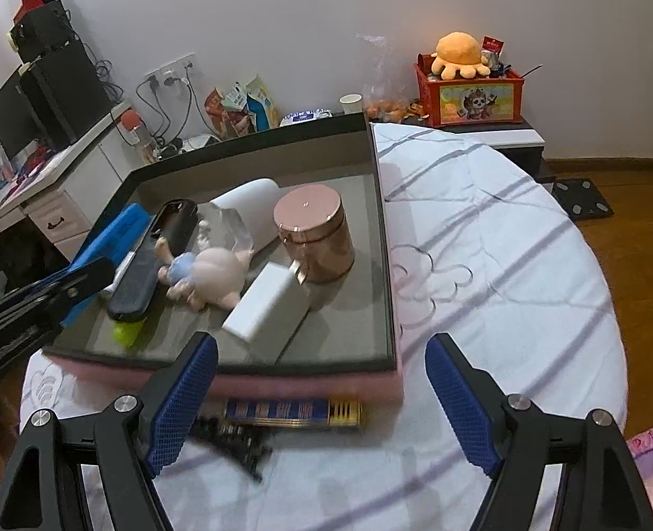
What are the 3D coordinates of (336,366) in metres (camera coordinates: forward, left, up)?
(0.135, -0.004, -0.044)

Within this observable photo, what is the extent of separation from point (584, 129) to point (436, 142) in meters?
1.368

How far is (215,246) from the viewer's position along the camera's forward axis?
24.6cm

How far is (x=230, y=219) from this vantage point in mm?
243

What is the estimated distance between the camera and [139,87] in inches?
40.53

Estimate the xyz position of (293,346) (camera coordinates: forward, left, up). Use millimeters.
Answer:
(204, 21, -52)

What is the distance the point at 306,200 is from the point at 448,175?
14.6 centimetres

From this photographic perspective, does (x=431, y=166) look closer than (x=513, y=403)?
No

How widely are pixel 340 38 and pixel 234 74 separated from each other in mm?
409

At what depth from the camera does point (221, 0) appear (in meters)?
0.799

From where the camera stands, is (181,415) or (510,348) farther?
(510,348)

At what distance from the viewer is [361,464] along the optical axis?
149 mm

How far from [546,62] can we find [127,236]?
55.26 inches

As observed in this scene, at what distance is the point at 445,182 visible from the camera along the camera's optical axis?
27.1 centimetres

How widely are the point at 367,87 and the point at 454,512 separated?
3.723ft

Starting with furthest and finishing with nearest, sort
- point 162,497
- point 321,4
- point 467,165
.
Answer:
point 321,4
point 467,165
point 162,497

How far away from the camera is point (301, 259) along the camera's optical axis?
8.52 inches

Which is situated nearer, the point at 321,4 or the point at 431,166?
the point at 431,166

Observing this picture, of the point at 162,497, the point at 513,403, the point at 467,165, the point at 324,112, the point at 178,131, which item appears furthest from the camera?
the point at 178,131

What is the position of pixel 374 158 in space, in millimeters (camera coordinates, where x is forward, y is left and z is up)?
(233, -36, 80)

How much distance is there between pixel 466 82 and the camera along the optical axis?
0.791m

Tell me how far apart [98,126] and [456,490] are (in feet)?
4.457

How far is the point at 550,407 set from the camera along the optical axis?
13.7 cm
